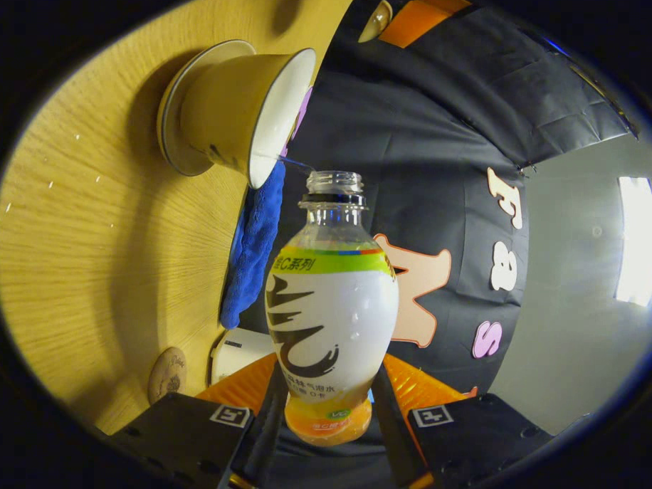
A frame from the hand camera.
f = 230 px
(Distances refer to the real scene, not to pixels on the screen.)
From the spot at x=344, y=245 to the spot at x=391, y=186 it is 76.6cm.
Measured from the camera, the spot at x=349, y=127 is 78.4cm away.
From where the picture was taken, the spot at x=344, y=245 is about 9.8cm away.
The spot at x=377, y=354 appears at a camera distance of 9.5cm.
The spot at x=391, y=186 sits 78.7cm from the camera.
Of the spot at x=506, y=206 and the spot at x=445, y=349, the more remote from the camera is the spot at x=506, y=206.
The segment joining the spot at x=377, y=354 and the spot at x=445, y=349 has a length of 84.5cm.
